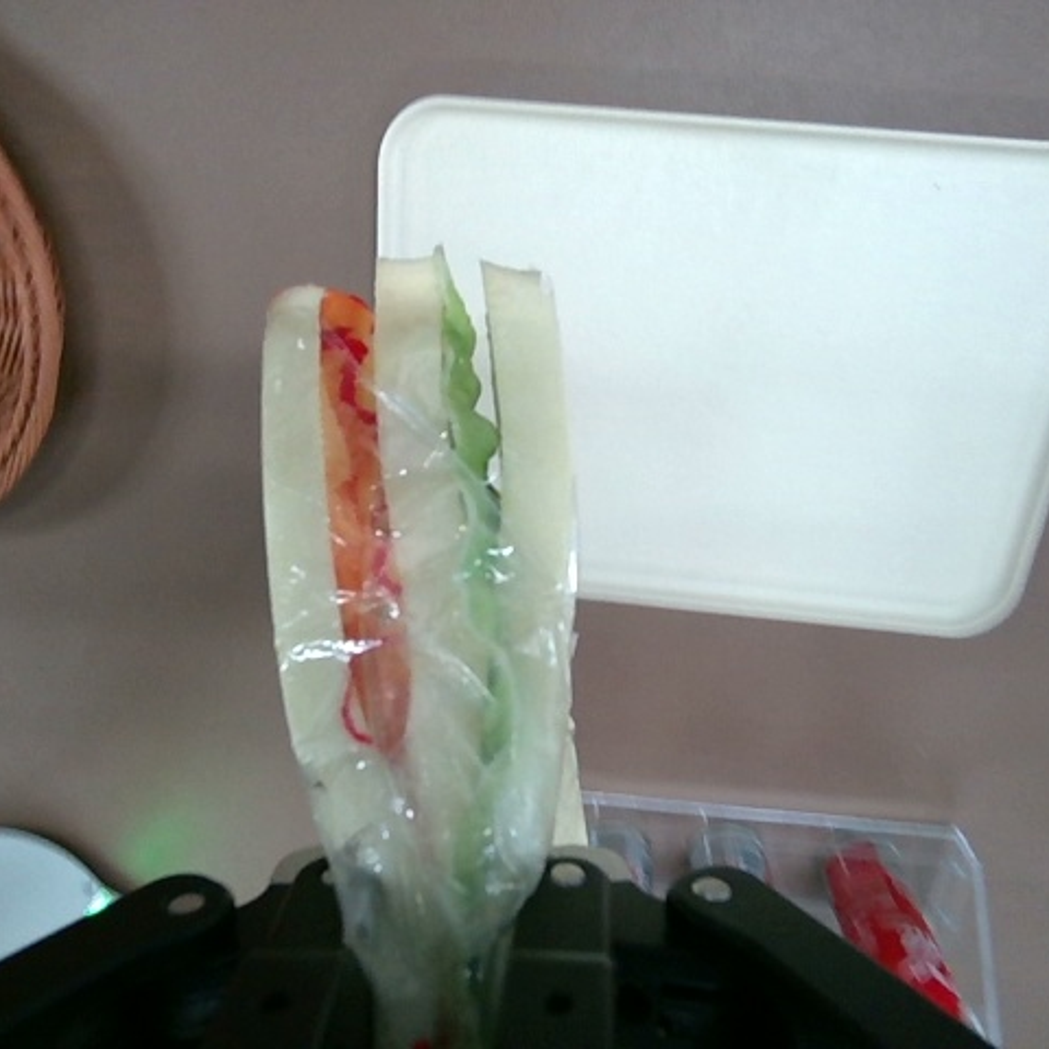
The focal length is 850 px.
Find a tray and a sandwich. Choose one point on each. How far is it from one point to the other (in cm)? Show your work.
Tray: at (805, 372), depth ≈ 45.8 cm
Sandwich: at (416, 634), depth ≈ 12.4 cm
Gap across the image ≈ 19.6 cm
Depth gap = 45.8 − 12.4 = 33.4 cm
Distance = √(gap across the image² + depth gap²) = √(19.6² + 33.4²) = 38.7 cm
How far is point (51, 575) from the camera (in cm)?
55.1
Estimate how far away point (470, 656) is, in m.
0.124
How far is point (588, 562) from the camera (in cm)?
50.9
